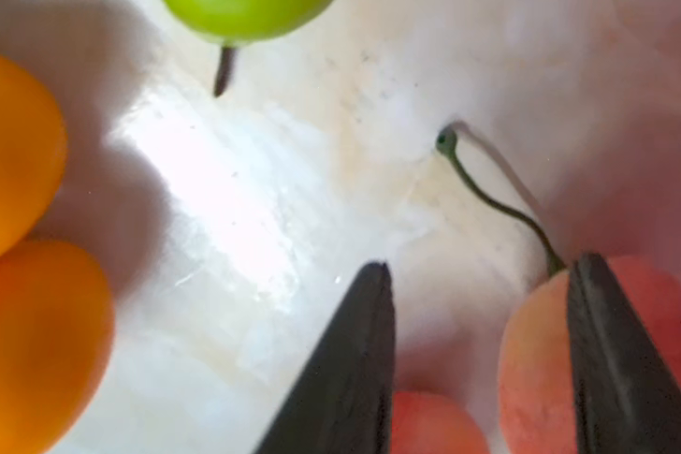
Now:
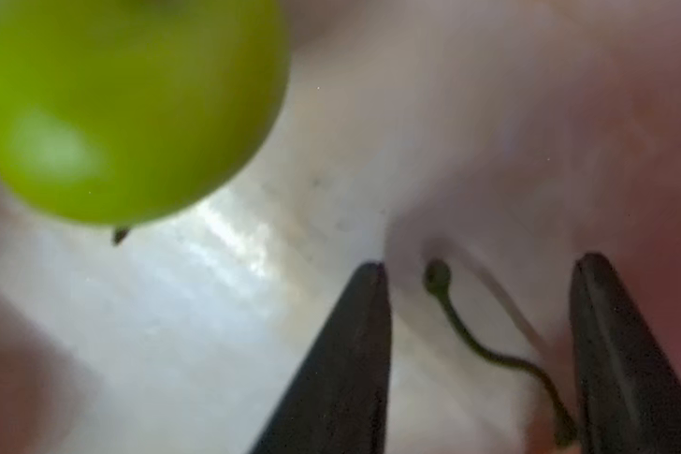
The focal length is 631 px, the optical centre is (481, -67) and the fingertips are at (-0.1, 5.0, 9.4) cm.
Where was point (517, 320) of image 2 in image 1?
[517, 186]
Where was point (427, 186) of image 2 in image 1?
[450, 66]
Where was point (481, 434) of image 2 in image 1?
[492, 282]
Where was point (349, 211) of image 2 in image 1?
[390, 82]
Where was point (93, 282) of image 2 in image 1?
[196, 130]
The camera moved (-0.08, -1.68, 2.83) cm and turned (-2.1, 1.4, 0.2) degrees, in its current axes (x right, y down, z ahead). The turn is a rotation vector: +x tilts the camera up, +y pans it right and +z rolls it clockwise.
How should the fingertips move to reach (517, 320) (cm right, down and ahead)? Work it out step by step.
Match in image 1: (517, 186)
Lens distortion: small
Without the rotation = (517, 186) rotated by (2.1, -1.4, -0.2) degrees = (502, 159)
Disparity in y = 159 - 320 = -161 px
Pixels from centre = 159 - (-67) = 226 px
Depth = (focal length × move down - pixels from centre × move ahead) / disparity = (631 × (-1.68) - 226 × 2.83) / (-161) = (-1060.08 - 639.58) / (-161) = -1699.66 / (-161) = 10.6 cm
Right of the camera ≈ 0.6 cm
Down from the camera ≈ 6.1 cm
From the fingertips = (right, down, depth) - fingertips = (0.6, 6.1, 10.6) - (-0.1, 5.0, 9.4) = (0.7, 1.1, 1.2) cm
Would the fingertips close on that exact spot? maybe
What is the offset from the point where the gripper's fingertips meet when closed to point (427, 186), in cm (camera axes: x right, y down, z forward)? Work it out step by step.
Match in image 1: (450, 66)
Lens distortion: small
Without the rotation = (450, 66) rotated by (2.1, -1.4, -0.2) degrees = (435, 42)
Disparity in y = 42 - 186 = -144 px
Pixels from centre = 42 - (-67) = 109 px
Depth = (focal length × move down - pixels from centre × move ahead) / disparity = (631 × (-1.68) - 109 × 2.83) / (-144) = (-1060.08 - 308.47) / (-144) = -1368.55 / (-144) = 9.5 cm
Right of the camera ≈ -0.8 cm
Down from the camera ≈ 3.6 cm
From the fingertips = (right, down, depth) - fingertips = (-0.8, 3.6, 9.5) - (-0.1, 5.0, 9.4) = (-0.7, -1.4, 0.1) cm
Would the fingertips close on that exact spot? maybe
